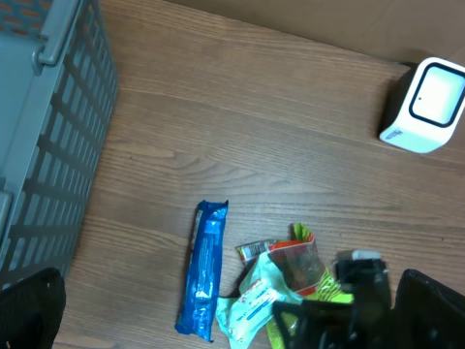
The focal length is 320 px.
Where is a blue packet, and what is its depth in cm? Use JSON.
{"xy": [196, 319], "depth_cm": 42.0}
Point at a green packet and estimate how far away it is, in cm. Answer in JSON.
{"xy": [245, 311], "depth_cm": 40.3}
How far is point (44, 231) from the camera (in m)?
0.29
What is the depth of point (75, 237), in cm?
40.9
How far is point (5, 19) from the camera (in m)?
0.45
